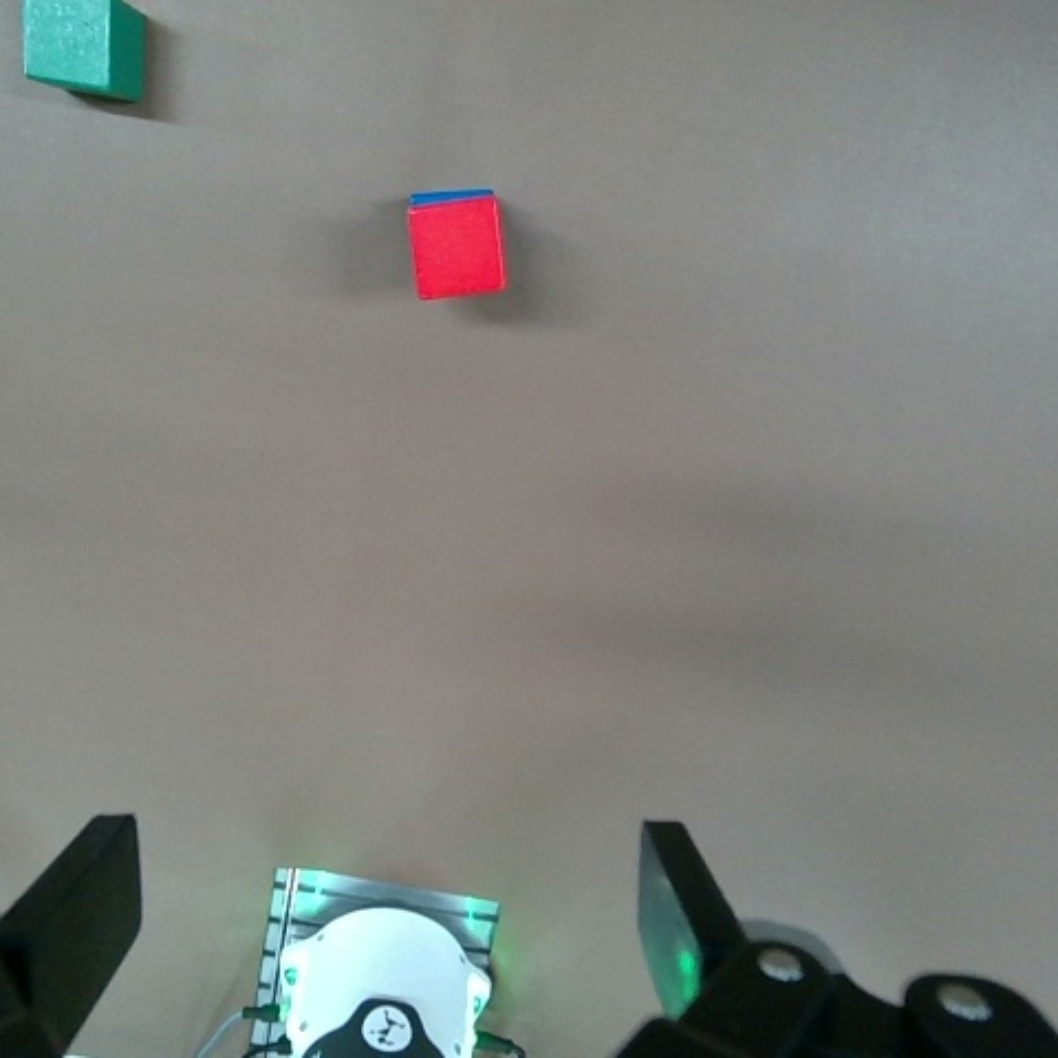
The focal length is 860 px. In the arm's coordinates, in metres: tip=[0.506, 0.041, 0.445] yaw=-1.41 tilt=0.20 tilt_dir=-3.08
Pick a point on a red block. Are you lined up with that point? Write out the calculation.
Red block: pixel (457, 236)
Spot straight below the gripper: (445, 414)
Offset right in the picture ≈ 0.011 m
Offset up in the picture ≈ 0.115 m
Picture right, in the arm's axes = (cos(yaw), sin(yaw)) = (cos(-1.41), sin(-1.41)) = (0.160, -0.987)
Picture up, in the arm's axes = (-sin(yaw), cos(yaw)) = (0.987, 0.160)
Move = offset right × picture right + offset up × picture up = 0.011 × (0.160, -0.987) + 0.115 × (0.987, 0.160) = (0.115, 0.008) m
Target = tip + move = (0.506, 0.041) + (0.115, 0.008) = (0.621, 0.049) m
Distance to move = √(0.115² + 0.008²) = 0.115 m
Lined up (within 0.02 m)? 0.115 ≥ 0.02, so no
